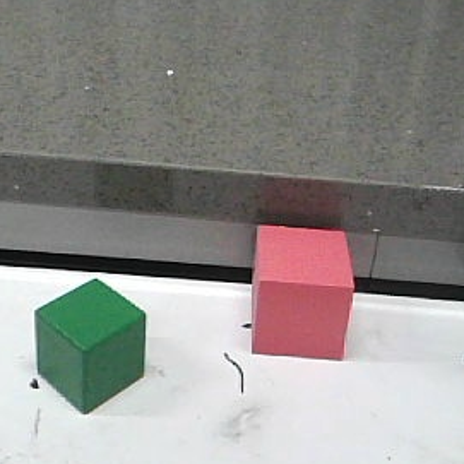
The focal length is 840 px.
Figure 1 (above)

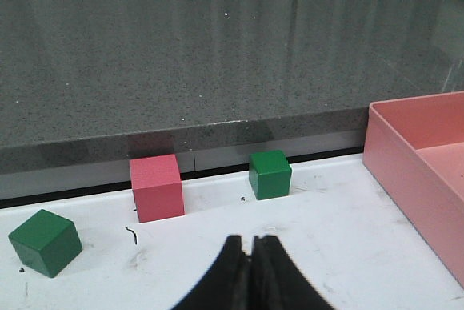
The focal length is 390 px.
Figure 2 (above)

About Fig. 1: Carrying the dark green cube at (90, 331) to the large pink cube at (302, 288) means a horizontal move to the right in the frame.
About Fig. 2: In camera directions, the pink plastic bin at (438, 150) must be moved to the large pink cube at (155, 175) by 430 millimeters left, 42 millimeters down and 165 millimeters back.
